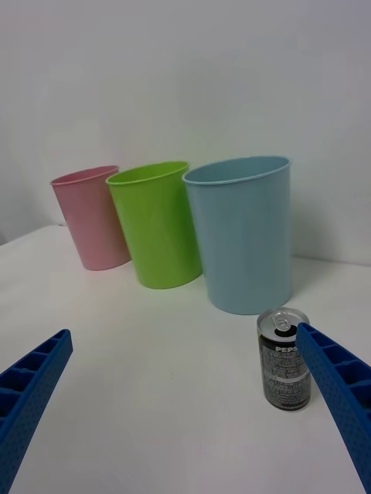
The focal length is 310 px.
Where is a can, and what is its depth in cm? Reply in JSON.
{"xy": [284, 370], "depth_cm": 30.3}
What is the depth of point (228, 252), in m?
0.447
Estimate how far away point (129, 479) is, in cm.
29.3
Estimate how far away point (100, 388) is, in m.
0.404
